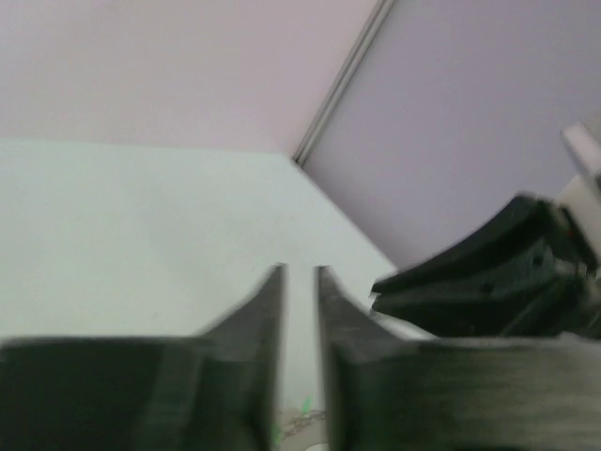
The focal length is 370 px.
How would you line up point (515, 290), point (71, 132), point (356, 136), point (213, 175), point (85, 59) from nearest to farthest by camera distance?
point (515, 290)
point (85, 59)
point (71, 132)
point (213, 175)
point (356, 136)

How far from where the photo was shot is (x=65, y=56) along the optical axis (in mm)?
516

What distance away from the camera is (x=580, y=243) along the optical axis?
0.20 metres

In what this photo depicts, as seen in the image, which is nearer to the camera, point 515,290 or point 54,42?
point 515,290

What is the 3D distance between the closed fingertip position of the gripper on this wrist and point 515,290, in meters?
0.15

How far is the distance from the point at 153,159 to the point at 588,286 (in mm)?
656

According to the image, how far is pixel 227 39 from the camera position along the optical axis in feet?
2.15

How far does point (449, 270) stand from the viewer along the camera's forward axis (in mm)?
248

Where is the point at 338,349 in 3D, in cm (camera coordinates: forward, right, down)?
(6.7, 0.6, 2.2)

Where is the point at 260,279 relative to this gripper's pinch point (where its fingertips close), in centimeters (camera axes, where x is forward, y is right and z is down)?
(41.7, -6.5, 6.1)

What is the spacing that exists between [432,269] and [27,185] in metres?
0.51

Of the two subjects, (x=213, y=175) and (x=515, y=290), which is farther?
(x=213, y=175)

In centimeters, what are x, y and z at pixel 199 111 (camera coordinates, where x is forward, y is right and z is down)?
(72.8, -20.7, -23.3)

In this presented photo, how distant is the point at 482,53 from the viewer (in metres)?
0.72

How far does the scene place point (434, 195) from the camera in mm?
813

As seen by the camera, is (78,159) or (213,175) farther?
(213,175)

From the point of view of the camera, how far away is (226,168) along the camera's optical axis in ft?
2.55

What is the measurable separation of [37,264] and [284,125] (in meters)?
0.65

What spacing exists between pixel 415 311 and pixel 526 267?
75mm

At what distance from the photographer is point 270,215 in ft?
2.37

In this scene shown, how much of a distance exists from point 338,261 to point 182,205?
0.31m

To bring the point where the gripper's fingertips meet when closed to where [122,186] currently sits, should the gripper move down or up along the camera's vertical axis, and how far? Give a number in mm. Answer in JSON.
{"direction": "up", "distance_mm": 83}

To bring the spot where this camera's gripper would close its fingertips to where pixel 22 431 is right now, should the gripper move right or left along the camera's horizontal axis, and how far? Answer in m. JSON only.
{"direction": "left", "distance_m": 0.021}

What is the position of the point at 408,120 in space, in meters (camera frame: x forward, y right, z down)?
(0.835, 0.240, -0.246)

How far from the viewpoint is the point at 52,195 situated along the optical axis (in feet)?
1.60

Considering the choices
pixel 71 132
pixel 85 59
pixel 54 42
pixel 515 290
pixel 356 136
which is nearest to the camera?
pixel 515 290

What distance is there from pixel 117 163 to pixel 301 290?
1.214 feet
